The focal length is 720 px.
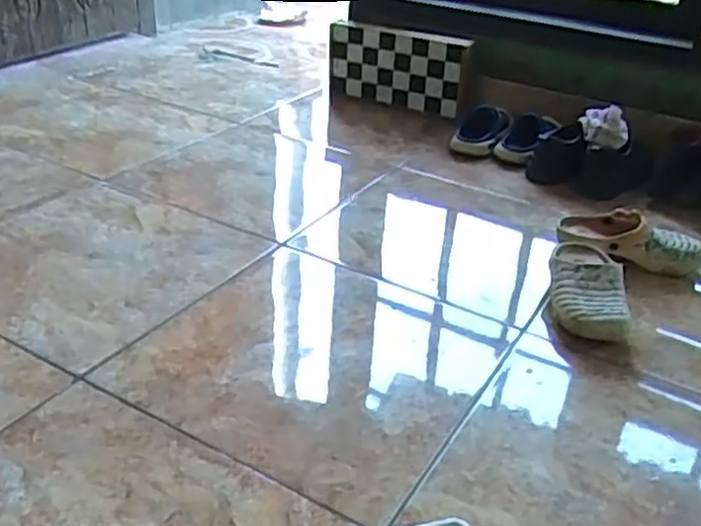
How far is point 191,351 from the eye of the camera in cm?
89.7

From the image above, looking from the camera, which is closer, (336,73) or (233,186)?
(233,186)

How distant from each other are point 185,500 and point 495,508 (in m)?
0.304

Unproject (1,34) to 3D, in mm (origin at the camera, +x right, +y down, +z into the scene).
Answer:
(-878, -576, 1809)

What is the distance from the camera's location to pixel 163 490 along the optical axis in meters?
0.705

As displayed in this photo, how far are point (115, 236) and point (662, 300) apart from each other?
840 millimetres

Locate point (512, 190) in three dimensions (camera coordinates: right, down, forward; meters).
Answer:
(0.309, -0.138, 1.368)

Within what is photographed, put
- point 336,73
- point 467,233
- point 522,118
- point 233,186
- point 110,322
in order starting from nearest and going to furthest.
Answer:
point 110,322
point 233,186
point 522,118
point 336,73
point 467,233

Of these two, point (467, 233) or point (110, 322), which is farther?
point (467, 233)

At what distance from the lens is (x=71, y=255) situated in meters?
1.079

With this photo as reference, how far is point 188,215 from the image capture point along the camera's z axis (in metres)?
1.204

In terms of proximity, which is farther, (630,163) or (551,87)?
(551,87)

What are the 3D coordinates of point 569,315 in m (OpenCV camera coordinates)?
(0.289, 0.070, 0.952)

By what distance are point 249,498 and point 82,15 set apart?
170.6cm

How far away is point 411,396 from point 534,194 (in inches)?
25.00

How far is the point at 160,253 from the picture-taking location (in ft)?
3.601

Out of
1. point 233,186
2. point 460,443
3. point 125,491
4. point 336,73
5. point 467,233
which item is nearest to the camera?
point 125,491

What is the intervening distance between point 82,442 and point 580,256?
28.94 inches

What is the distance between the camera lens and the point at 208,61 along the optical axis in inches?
80.92

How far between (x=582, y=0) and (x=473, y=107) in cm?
31.2

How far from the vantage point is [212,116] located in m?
1.624

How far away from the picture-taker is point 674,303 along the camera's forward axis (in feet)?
3.442

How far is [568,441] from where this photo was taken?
797 millimetres
